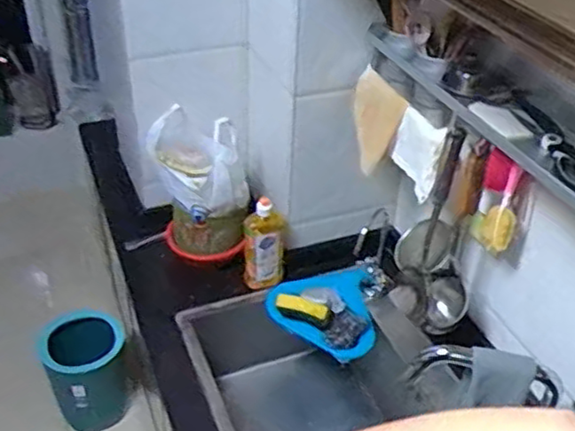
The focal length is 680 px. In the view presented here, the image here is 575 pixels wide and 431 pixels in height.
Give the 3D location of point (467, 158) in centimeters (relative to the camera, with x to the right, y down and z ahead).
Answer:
(27.0, -8.6, 101.6)

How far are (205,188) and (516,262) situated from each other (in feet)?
1.923

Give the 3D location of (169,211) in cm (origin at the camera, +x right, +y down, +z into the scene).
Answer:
(-26.1, -0.9, 149.9)

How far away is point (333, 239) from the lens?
145.4cm

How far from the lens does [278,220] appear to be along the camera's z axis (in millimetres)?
1309

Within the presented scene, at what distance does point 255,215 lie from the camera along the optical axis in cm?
129.4

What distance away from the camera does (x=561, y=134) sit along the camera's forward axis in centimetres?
89.8

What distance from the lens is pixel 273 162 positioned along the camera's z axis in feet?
4.465

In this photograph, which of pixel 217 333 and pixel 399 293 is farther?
pixel 217 333

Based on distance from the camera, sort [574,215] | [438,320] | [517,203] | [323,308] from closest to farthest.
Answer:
1. [574,215]
2. [517,203]
3. [438,320]
4. [323,308]

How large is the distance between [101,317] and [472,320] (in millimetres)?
1131

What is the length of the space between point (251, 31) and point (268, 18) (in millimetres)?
50

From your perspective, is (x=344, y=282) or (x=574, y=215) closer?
(x=574, y=215)

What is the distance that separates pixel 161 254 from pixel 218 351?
0.243 metres

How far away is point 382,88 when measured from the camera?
3.777 feet

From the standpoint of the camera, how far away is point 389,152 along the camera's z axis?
116.3 cm

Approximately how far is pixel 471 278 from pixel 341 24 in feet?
1.669

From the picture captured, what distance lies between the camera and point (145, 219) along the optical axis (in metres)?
1.544

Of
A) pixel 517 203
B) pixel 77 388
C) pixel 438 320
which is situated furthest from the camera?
pixel 77 388

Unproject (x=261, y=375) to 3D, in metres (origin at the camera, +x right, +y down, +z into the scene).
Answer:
(-0.057, 0.347, 1.465)

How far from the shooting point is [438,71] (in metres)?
1.071

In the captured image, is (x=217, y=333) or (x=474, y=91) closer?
(x=474, y=91)

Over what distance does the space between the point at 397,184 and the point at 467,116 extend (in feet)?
1.379
